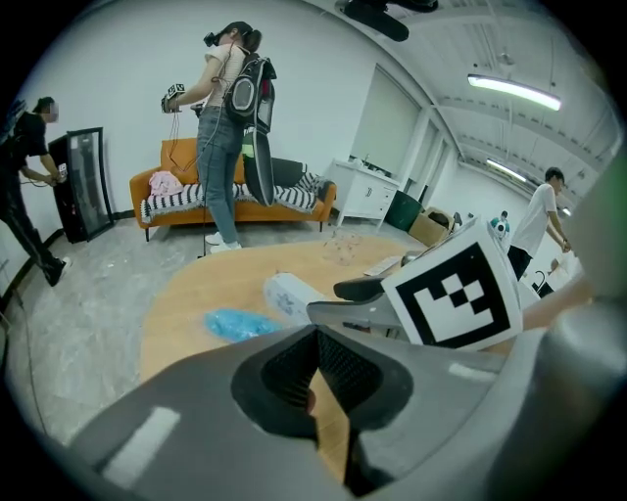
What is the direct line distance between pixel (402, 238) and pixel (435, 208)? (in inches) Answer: The distance is about 46.8 in.
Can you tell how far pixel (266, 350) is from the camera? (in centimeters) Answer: It's about 6.7 cm away.
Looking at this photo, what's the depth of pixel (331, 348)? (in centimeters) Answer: Somewhere near 8.5 cm.
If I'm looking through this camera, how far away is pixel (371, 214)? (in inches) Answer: 84.3 in from the camera.
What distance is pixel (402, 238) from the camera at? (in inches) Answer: 90.1 in from the camera.
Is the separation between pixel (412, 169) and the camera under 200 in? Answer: yes
